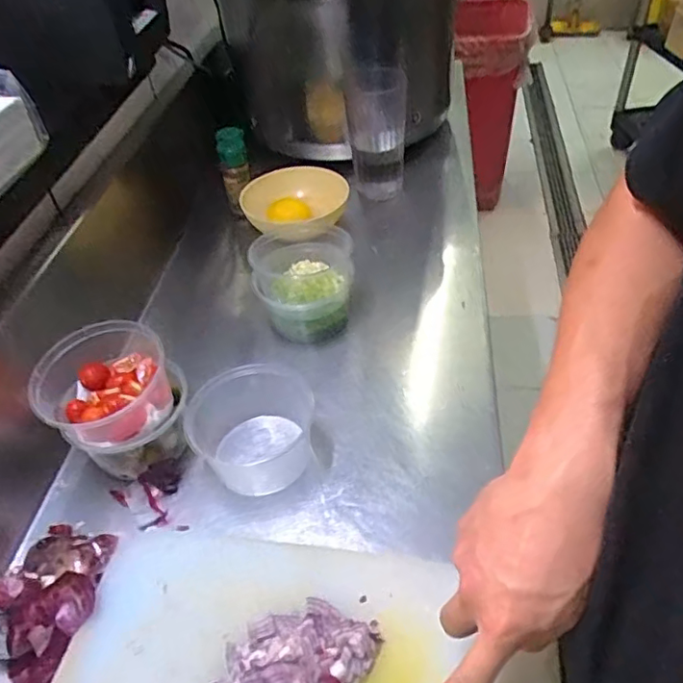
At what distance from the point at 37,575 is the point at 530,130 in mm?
2125

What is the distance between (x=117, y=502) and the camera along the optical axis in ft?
1.76

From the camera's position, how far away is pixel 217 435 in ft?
1.92

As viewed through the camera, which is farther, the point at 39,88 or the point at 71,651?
the point at 39,88

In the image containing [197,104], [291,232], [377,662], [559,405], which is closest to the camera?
[559,405]

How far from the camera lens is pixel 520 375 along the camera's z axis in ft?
5.00

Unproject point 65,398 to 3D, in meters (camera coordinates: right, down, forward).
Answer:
(-0.261, 0.054, 0.556)

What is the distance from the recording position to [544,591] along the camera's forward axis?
30.7cm

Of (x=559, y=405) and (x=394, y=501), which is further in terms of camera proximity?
(x=394, y=501)

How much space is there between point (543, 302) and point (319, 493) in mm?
1681

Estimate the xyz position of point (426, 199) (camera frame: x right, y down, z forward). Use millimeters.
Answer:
(128, -214, 886)

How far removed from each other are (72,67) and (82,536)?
0.58m

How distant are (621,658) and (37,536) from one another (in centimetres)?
45.3

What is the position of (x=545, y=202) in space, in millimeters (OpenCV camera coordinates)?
(731, -497, 2100)

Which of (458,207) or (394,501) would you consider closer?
(394,501)

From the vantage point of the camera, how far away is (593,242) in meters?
0.39

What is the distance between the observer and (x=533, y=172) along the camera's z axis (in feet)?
6.75

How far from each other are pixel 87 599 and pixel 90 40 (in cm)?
60.5

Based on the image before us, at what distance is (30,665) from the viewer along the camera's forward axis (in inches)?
17.20

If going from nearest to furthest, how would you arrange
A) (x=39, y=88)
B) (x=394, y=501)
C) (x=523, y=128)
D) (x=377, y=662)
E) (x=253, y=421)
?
(x=377, y=662)
(x=394, y=501)
(x=253, y=421)
(x=39, y=88)
(x=523, y=128)

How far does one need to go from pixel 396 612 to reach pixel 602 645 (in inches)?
5.97

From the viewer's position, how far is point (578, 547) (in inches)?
12.14

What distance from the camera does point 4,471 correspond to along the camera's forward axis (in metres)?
0.55
